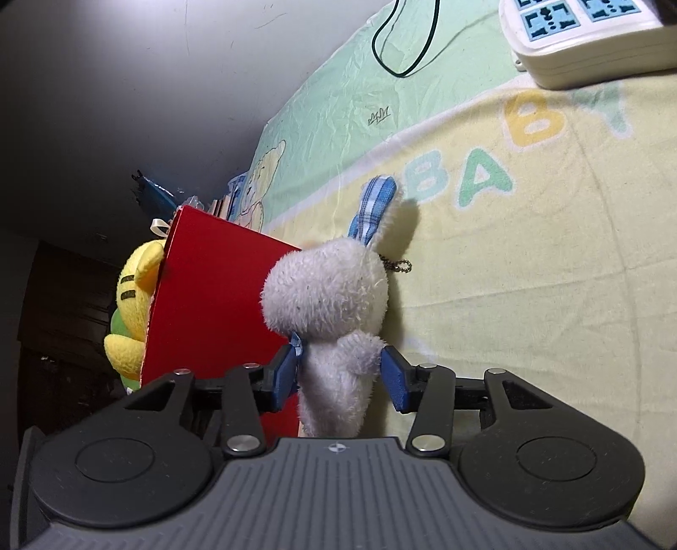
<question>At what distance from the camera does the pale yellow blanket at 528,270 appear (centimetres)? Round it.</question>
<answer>13 cm</answer>
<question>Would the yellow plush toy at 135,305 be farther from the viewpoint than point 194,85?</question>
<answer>no</answer>
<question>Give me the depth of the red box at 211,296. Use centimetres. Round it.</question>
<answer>21 cm</answer>
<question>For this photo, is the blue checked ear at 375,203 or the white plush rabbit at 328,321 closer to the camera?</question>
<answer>the white plush rabbit</answer>
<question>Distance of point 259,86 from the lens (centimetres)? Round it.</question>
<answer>53 cm</answer>
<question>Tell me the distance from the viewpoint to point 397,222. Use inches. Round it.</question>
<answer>8 in</answer>
